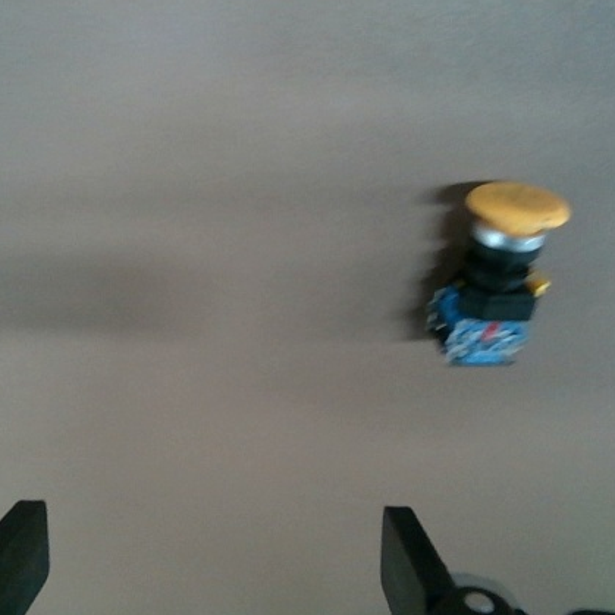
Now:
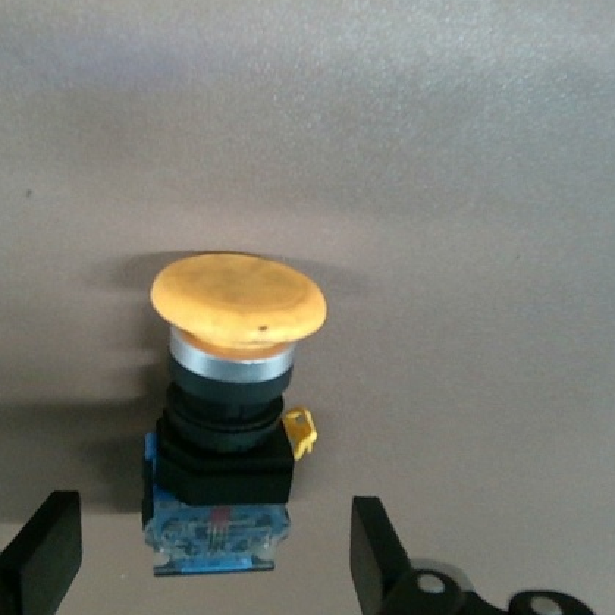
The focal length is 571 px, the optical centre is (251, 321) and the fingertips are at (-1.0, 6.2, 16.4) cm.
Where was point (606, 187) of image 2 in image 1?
out of view
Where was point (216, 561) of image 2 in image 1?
[484, 356]
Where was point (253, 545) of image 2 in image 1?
[506, 347]
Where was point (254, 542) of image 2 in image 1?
[507, 345]
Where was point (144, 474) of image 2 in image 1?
[436, 314]
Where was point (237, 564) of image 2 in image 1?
[495, 358]
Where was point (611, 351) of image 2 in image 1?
out of view
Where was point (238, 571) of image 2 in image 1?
[495, 363]
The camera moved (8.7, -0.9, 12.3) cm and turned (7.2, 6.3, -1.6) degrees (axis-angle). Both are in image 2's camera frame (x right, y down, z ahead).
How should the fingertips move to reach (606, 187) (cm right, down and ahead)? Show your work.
Match in image 1: out of view, so can't triangulate
Depth ≈ 15.1 cm
Right of the camera = (x − centre x) × depth ÷ focal length = (606 − 251) × 15.1 ÷ 571 = 9.4 cm
Down from the camera = (y − centre y) × depth ÷ focal length = (187 − 321) × 15.1 ÷ 571 = -3.5 cm
Offset = (right, down, depth) − fingertips = (9.4, -3.5, 15.1) − (-1.0, 6.2, 16.4) = (10.4, -9.7, -1.3) cm
Between the fingers? no
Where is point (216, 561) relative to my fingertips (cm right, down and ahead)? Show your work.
Match in image 1: (484, 356)
Lens distortion: small
Without the rotation = (484, 356) rotated by (-7.2, -6.3, 1.6) degrees = (415, 432)
Parallax in x = 415 − 216 = 199 px
Pixels from centre = 415 − 251 = 164 px
Depth = (focal length × move right − pixels from centre × move ahead) ÷ parallax = (571 × 8.7 − 164 × 12.3) ÷ 199 = (4967.7 − 2017.2) ÷ 199 = 2950.5 ÷ 199 = 14.8 cm
Right of the camera = (x − centre x) × depth ÷ focal length = (216 − 251) × 14.8 ÷ 571 = -0.9 cm
Down from the camera = (y − centre y) × depth ÷ focal length = (561 − 321) × 14.8 ÷ 571 = 6.2 cm
Offset = (right, down, depth) − fingertips = (-0.9, 6.2, 14.8) − (-1.0, 6.2, 16.4) = (0.1, 0.0, -1.6) cm
Between the fingers? yes
